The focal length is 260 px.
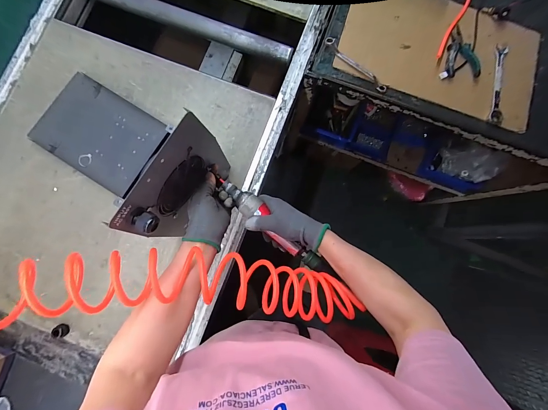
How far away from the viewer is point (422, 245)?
3.972 ft

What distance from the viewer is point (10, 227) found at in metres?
0.58

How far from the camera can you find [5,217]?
584 mm

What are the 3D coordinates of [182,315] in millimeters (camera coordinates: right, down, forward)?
(-129, 155, 363)

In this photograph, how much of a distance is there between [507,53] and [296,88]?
0.50 meters

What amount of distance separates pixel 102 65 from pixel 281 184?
2.876 ft

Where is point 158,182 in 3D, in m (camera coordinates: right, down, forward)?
(-0.159, -0.031, 0.357)

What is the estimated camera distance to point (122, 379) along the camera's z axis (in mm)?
298

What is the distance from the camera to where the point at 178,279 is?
1.216 feet

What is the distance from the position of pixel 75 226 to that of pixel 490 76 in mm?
1014

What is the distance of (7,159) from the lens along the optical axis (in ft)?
1.95

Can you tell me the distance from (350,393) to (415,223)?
1128mm

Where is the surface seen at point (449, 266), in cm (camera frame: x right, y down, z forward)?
(79.2, 27.7, 117.0)

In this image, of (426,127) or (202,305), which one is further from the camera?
(426,127)

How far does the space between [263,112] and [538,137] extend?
690 millimetres

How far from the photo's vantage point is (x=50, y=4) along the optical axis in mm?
642

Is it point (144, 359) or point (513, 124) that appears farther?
point (513, 124)

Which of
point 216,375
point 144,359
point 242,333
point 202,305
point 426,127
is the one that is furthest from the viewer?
point 426,127

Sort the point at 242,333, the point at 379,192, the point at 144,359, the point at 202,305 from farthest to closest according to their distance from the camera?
the point at 379,192 > the point at 202,305 > the point at 242,333 > the point at 144,359

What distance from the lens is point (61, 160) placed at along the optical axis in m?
0.60

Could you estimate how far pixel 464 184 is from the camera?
929 mm

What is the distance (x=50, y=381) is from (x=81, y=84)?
0.67 metres

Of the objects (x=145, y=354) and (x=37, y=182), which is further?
(x=37, y=182)
